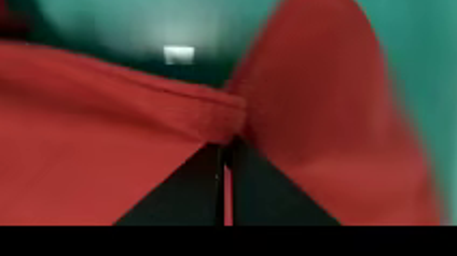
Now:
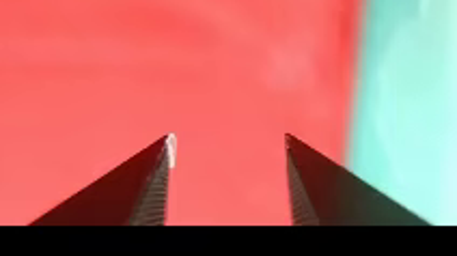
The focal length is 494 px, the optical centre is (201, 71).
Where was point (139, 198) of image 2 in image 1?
on the gripper
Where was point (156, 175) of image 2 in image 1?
on the gripper
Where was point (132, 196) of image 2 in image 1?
on the gripper
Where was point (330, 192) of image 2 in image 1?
on the gripper
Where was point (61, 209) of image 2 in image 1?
on the gripper
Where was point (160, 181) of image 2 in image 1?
on the gripper
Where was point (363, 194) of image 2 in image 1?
on the gripper
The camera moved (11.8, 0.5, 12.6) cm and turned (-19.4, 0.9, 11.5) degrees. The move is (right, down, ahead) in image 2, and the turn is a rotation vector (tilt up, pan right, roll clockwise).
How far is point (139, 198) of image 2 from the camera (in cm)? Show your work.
In image 1: it moves with the camera, so can't triangulate
Depth by eye ≈ 12.4 cm
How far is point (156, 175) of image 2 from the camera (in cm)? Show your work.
In image 1: it moves with the camera, so can't triangulate
Depth by eye ≈ 13.9 cm
